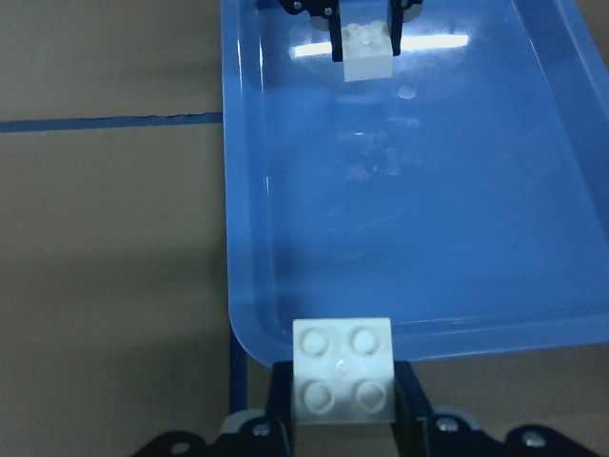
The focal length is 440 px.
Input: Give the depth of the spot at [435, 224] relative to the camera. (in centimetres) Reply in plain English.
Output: The distance between the lens and the spot at [435, 224] is 29.0 cm.
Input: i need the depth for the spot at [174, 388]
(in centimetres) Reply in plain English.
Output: The spot at [174, 388] has a depth from the camera of 25.1 cm.
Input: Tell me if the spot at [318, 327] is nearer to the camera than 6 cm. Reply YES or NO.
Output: NO
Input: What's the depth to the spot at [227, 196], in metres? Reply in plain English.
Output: Along the camera's viewing axis, the spot at [227, 196] is 0.264 m out.
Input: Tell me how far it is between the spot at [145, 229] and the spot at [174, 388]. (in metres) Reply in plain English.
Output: Taking depth into account, the spot at [145, 229] and the spot at [174, 388] are 0.103 m apart.
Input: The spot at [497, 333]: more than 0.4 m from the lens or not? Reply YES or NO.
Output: NO
